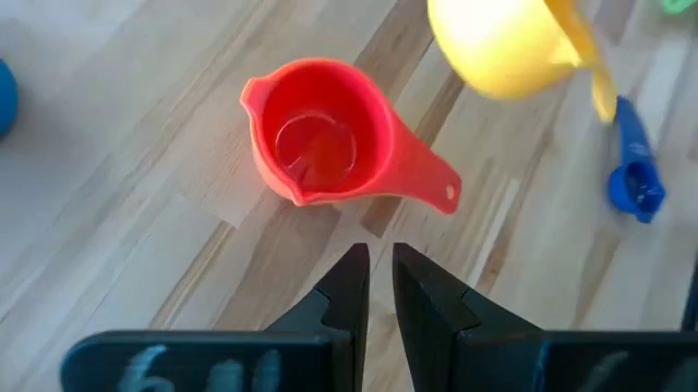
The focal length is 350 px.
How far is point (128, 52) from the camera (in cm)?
22.4
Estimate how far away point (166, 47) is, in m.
0.232
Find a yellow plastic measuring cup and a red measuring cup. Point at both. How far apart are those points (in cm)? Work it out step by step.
Yellow plastic measuring cup: at (515, 43), depth ≈ 11.8 cm
Red measuring cup: at (340, 152), depth ≈ 24.8 cm
Gap across the image ≈ 6.6 cm
Depth gap = 24.8 - 11.8 = 13.0 cm
Distance = √(gap across the image² + depth gap²) = √(6.6² + 13.0²) = 14.6 cm
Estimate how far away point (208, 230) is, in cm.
22.4
